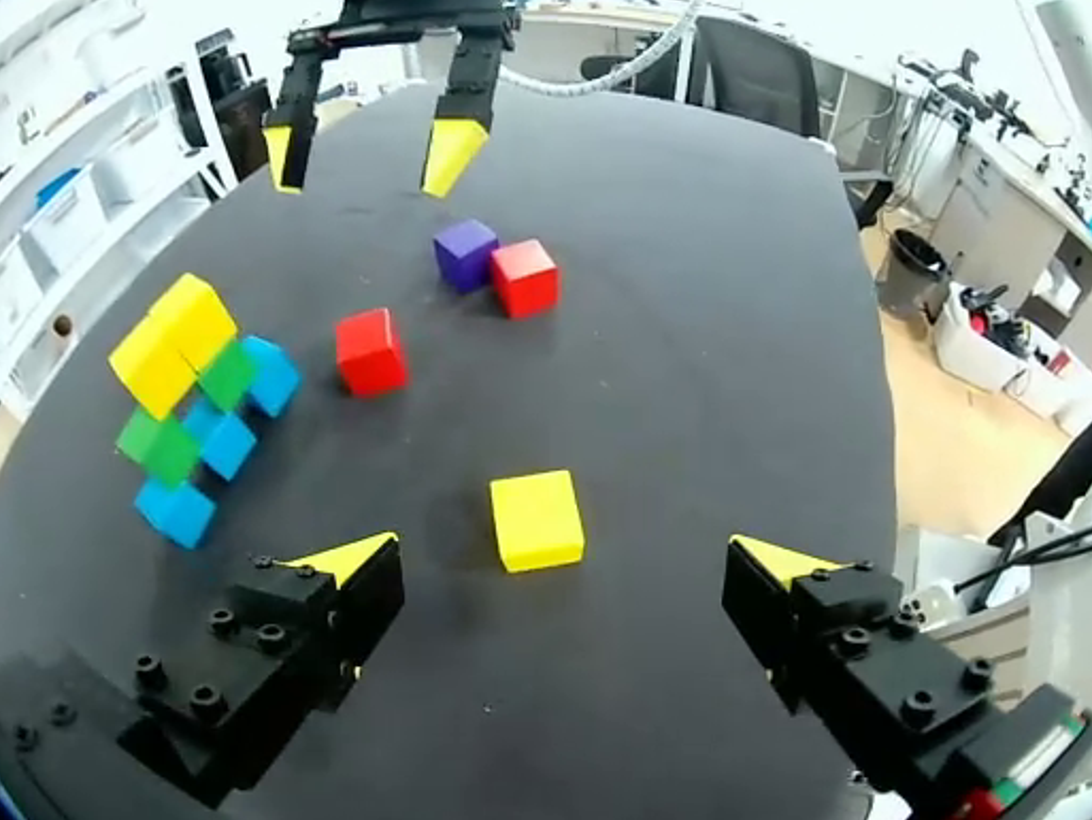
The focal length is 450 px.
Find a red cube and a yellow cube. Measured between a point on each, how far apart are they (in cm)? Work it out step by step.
Red cube: pixel (524, 271), depth ≈ 24.2 cm
Yellow cube: pixel (537, 527), depth ≈ 15.5 cm
Difference across the image ≈ 11.3 cm
Depth difference = 24.2 - 15.5 = 8.7 cm
Distance = √(difference across the image² + depth difference²) = √(11.3² + 8.7²) = 14.3 cm
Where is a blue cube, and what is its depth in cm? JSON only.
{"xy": [277, 378], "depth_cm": 21.0}
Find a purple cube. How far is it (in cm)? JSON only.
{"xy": [467, 241], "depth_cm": 26.0}
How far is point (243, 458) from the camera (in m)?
0.198
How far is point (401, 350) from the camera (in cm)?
24.6
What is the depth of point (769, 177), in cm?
39.5
